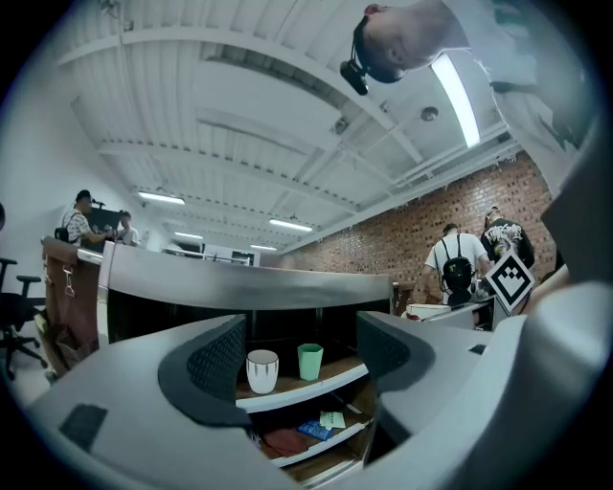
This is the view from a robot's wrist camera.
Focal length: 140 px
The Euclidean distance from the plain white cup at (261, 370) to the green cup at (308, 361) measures 0.14 m.
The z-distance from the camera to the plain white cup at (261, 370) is 0.26 m.
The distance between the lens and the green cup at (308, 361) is 0.33 m.
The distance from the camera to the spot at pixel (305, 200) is 3.48 m.
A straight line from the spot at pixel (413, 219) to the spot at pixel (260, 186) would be 3.16 m long.
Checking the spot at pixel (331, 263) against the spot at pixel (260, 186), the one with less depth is the spot at pixel (260, 186).
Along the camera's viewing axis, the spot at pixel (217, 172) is 2.44 m out.
